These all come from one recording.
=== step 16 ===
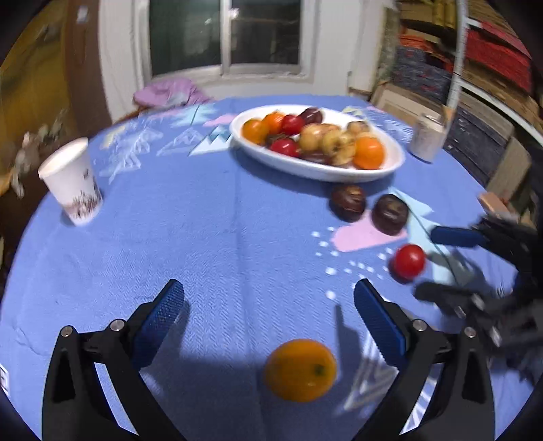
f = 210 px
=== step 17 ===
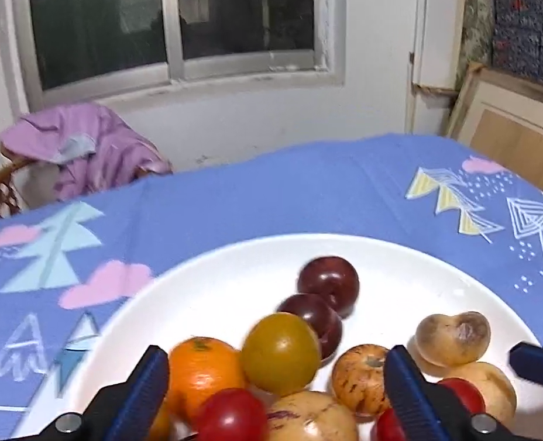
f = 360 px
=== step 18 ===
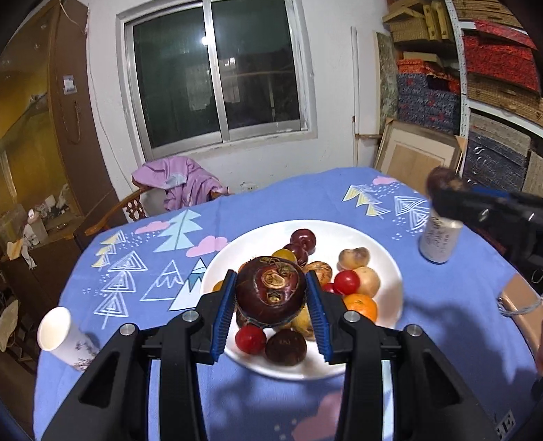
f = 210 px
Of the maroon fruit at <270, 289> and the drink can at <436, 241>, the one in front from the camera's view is the maroon fruit.
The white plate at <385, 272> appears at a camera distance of 0.253 m.
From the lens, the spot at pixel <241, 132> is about 1.299 m away.
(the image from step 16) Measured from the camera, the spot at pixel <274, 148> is 0.215 m away.
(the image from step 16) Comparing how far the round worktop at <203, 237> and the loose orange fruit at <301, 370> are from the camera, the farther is the round worktop.
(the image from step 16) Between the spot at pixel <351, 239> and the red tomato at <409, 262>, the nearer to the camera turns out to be the red tomato at <409, 262>.
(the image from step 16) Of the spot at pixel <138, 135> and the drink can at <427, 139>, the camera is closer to the drink can at <427, 139>.
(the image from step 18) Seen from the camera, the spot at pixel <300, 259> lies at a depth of 0.281 m.
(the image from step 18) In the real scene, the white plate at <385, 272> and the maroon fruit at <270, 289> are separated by 0.218 m, point to point.
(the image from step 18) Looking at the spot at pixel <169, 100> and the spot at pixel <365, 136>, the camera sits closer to the spot at pixel <169, 100>.
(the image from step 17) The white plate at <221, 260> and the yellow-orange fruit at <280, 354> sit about 0.106 m from each other.
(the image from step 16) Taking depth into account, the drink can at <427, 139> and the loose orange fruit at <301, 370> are 0.420 m apart.
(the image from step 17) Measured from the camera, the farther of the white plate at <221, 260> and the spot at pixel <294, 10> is the spot at pixel <294, 10>.
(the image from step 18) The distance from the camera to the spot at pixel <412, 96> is 1.047 m.
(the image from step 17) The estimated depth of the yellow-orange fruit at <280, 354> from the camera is 0.146 m.
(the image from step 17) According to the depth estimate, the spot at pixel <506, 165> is 1.046 m from the camera.
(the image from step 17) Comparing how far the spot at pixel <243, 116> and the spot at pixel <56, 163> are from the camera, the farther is the spot at pixel <243, 116>.
